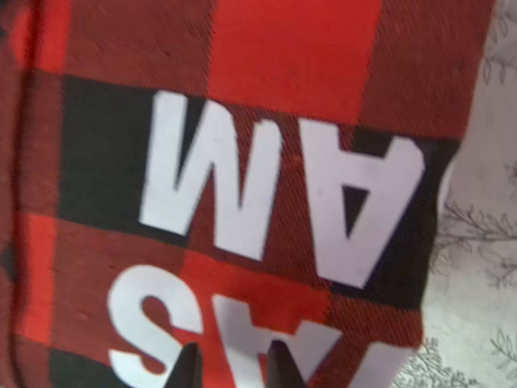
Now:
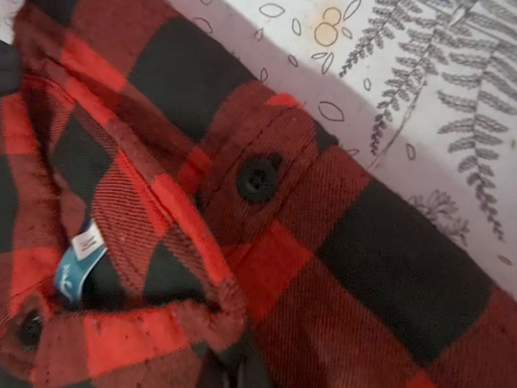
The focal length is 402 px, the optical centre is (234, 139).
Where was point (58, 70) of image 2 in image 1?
out of view
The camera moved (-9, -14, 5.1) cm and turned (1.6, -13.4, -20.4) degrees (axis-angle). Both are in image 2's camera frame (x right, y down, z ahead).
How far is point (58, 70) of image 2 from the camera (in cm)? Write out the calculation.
Match in image 1: out of view, so can't triangulate
Depth by eye ≈ 15.0 cm
